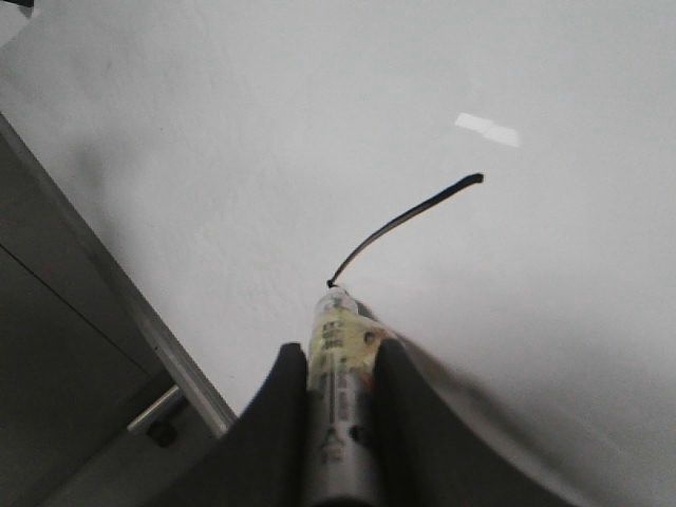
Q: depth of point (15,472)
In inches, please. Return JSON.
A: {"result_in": 45.7}
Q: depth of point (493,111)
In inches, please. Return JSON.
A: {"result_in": 5.8}
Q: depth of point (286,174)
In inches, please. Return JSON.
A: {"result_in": 8.6}
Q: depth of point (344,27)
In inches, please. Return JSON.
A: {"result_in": 7.3}
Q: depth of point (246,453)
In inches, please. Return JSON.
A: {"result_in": 2.9}
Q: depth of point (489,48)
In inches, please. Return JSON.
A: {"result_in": 5.7}
